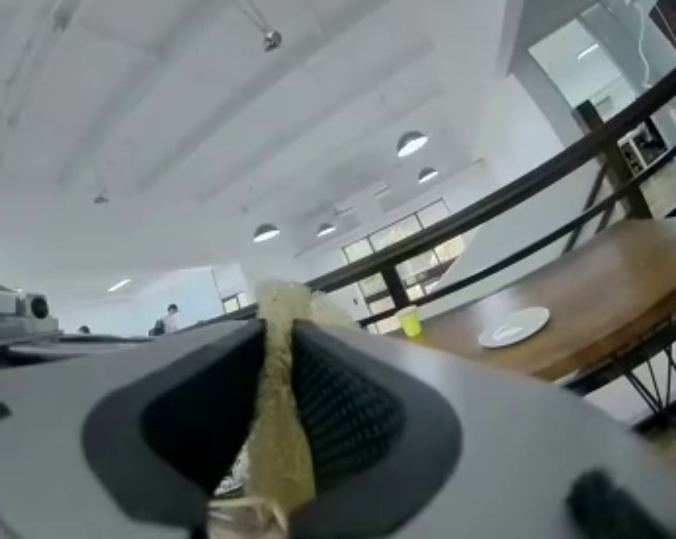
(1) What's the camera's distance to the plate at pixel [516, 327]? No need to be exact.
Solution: about 63 cm
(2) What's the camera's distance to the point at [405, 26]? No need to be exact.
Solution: about 324 cm
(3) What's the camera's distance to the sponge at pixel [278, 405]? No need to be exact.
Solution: about 11 cm
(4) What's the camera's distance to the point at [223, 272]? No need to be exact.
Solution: about 618 cm
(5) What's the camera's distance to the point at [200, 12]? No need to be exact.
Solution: about 189 cm
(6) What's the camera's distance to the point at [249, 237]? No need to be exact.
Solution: about 652 cm
